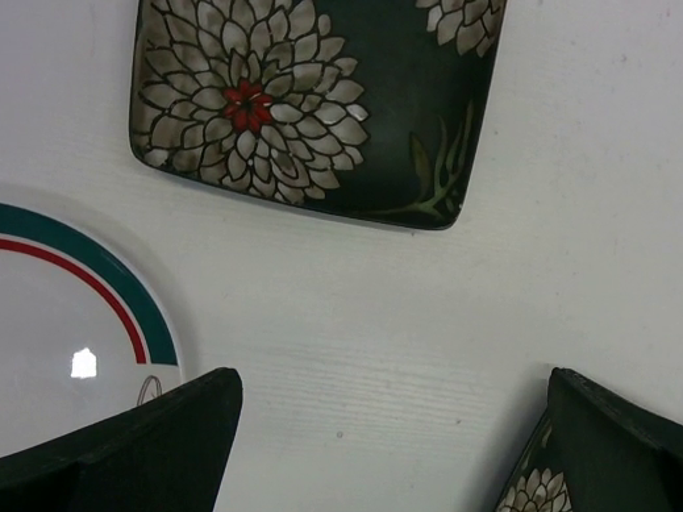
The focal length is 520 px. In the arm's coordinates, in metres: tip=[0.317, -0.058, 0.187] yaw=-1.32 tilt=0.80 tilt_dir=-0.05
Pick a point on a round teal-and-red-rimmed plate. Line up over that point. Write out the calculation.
Round teal-and-red-rimmed plate: pixel (67, 316)
Going straight down, the gripper lands at: (319, 312)
Gap right in the image ~ -0.138 m
Gap up in the image ~ 0.003 m
Image right, in the arm's axes = (cos(yaw), sin(yaw)) = (cos(-1.32), sin(-1.32)) = (0.248, -0.969)
Image up, in the arm's axes = (-sin(yaw), cos(yaw)) = (0.969, 0.248)
Move = gap right * image right + gap up * image up = -0.138 * (0.248, -0.969) + 0.003 * (0.969, 0.248) = (-0.031, 0.134) m
Goal = tip + move = (0.317, -0.058) + (-0.031, 0.134) = (0.286, 0.076) m
Distance to move = sqrt((-0.031)**2 + 0.134**2) = 0.138 m
Lined up already (within 0.02 m)? 0.138 >= 0.02, so no
